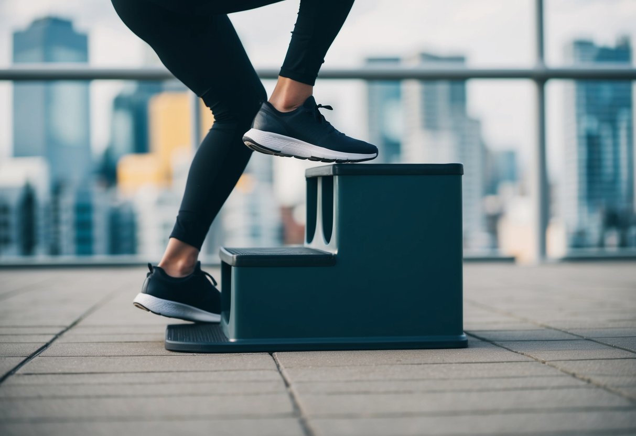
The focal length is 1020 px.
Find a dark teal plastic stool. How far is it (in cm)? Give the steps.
Location: (348, 270)
Opposite edges: (168, 349), (460, 219)
Size in pixels = sqrt((460 - 168)**2 + (349 - 219)**2) = 320 px
Physical size ~ 65.1 cm
Depth = focal length * physical size / size in pixels = 1020 * 65.1 / 320 = 207.5 cm
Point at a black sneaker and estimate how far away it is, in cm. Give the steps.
Location: (304, 136)
Opposite edges: (251, 124), (376, 151)
Size in pixels = sqrt((376 - 251)**2 + (151 - 124)**2) = 128 px
Physical size ~ 26.0 cm
Depth = focal length * physical size / size in pixels = 1020 * 26.0 / 128 = 207.2 cm
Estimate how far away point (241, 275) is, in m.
2.045
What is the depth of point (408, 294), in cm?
209.1
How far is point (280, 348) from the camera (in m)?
2.045
